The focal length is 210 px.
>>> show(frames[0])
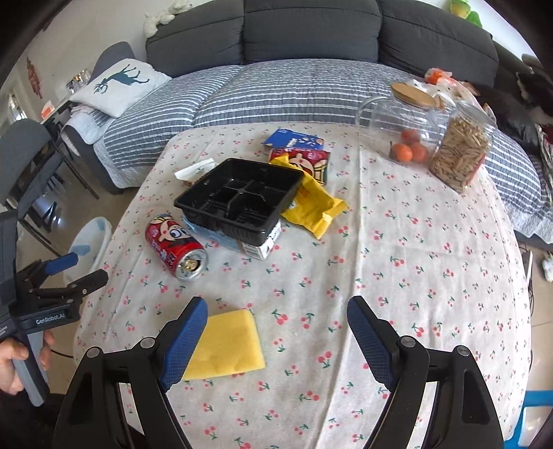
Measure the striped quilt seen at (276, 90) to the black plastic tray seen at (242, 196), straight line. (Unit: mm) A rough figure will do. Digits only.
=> 362
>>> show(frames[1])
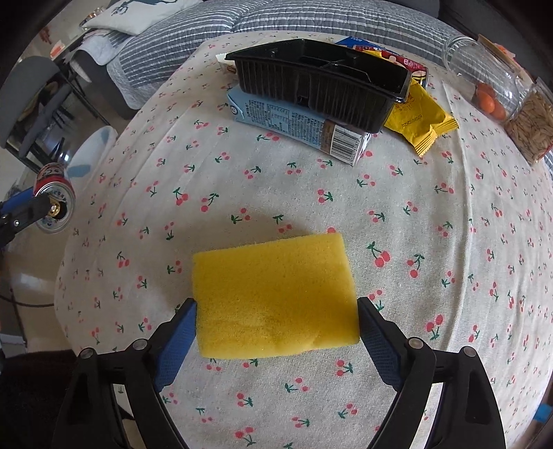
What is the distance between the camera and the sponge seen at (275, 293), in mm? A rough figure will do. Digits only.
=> 100
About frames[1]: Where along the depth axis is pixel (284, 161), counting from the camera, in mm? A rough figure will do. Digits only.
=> 158
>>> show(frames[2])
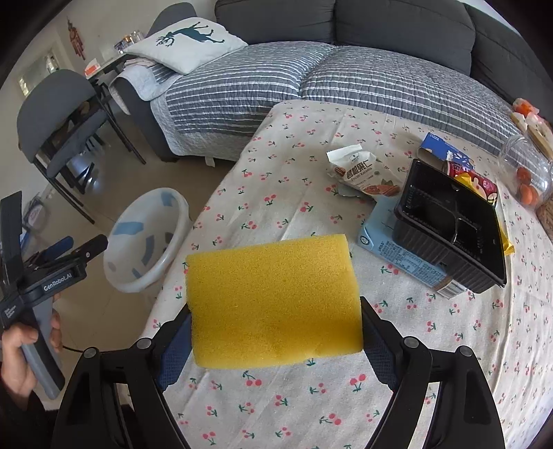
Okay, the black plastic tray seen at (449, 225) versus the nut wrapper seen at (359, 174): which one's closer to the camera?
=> black plastic tray
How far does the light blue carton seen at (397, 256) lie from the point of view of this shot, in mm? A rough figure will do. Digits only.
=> 168
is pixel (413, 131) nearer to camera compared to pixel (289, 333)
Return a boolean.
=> False
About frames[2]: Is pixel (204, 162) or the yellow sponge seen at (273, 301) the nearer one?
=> yellow sponge seen at (273, 301)
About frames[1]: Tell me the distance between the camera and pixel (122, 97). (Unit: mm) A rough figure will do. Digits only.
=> 538
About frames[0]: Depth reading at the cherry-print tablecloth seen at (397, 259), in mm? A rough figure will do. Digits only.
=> 227
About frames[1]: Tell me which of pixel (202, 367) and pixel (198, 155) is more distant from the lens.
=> pixel (198, 155)
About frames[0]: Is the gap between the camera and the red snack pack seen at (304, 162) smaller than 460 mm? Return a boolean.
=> True
